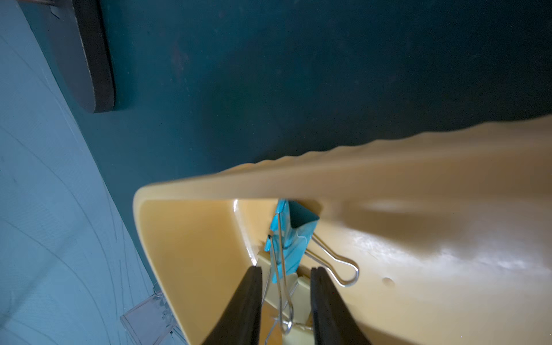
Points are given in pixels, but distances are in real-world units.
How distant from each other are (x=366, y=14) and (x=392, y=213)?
8.0cm

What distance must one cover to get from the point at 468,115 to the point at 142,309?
44.9cm

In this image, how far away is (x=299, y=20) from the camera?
9.1 cm

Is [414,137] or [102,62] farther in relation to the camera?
[102,62]

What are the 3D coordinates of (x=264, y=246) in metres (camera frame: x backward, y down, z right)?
(-0.146, 0.055, -0.012)

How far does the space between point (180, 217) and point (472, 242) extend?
14.4cm

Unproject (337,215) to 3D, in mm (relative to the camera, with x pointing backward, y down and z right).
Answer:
(-108, 24, 32)

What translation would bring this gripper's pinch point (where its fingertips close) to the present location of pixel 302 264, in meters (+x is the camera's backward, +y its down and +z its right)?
(-0.040, 0.012, 0.015)

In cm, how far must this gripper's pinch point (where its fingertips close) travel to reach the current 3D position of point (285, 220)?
3.4

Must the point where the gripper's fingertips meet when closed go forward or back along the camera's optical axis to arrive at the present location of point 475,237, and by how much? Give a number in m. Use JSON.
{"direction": "back", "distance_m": 0.019}

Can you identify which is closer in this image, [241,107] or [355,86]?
[355,86]

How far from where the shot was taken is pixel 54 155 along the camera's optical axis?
0.373m

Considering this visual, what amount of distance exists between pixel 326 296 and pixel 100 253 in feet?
1.827

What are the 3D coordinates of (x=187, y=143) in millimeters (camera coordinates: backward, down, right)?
(-180, -22, -87)

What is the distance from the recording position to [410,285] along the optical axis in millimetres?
97

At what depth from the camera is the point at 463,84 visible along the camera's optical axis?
0.217 feet

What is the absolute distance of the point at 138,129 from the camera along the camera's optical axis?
0.230 metres

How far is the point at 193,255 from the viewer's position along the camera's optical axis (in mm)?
125

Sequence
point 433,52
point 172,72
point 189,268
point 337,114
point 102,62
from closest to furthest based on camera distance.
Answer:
point 433,52
point 337,114
point 189,268
point 172,72
point 102,62

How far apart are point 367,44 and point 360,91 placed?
1.7 cm

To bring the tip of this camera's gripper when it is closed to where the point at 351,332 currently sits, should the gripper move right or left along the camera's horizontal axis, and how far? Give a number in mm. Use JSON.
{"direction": "right", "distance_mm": 21}

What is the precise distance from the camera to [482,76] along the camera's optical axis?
0.063 meters

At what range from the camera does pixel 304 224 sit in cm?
11.7

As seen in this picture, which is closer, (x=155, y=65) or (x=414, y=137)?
(x=414, y=137)

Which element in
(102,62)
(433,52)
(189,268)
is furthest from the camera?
(102,62)

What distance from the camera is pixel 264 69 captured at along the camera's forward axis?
0.109 m

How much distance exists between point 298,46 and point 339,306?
0.105 m
